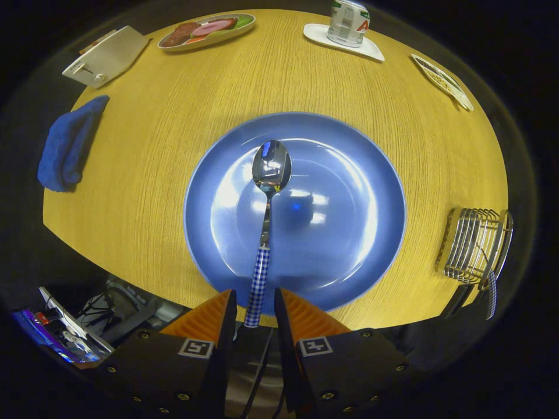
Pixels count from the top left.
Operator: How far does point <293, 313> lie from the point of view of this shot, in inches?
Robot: 4.0 inches
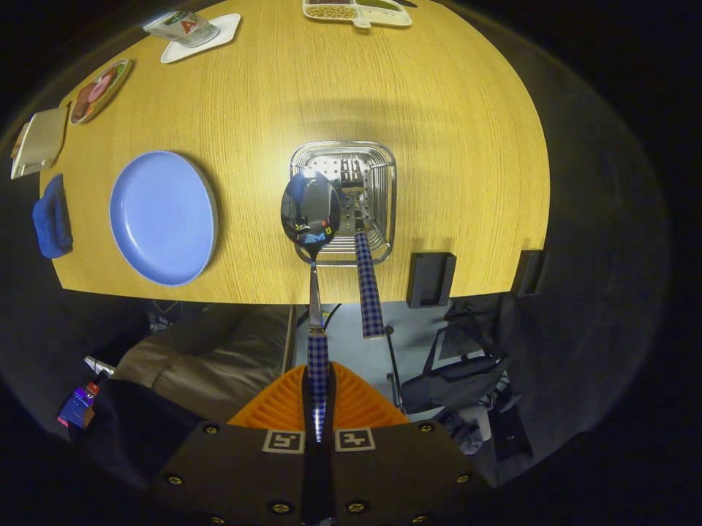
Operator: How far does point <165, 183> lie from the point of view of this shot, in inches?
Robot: 9.4 inches
